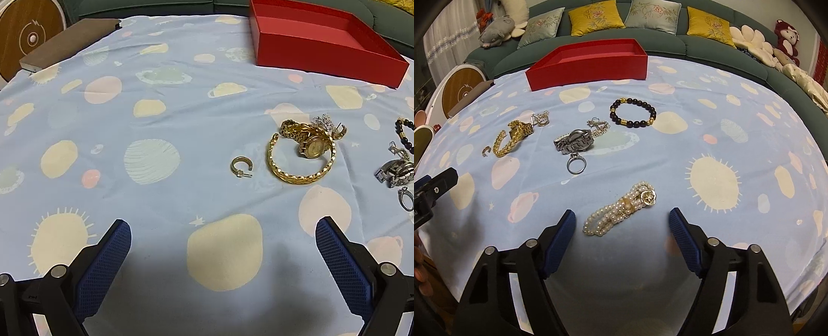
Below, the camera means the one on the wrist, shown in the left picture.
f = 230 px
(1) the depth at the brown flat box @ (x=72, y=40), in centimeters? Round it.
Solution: about 35 centimeters
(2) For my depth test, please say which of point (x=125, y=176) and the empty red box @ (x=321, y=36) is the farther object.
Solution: the empty red box @ (x=321, y=36)
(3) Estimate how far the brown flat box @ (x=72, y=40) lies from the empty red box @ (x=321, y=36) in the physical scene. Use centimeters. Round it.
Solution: about 48 centimeters
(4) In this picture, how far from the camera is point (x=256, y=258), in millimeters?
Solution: about 141 millimeters
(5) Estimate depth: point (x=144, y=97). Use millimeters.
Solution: about 243 millimeters
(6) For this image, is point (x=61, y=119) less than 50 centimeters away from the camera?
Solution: yes
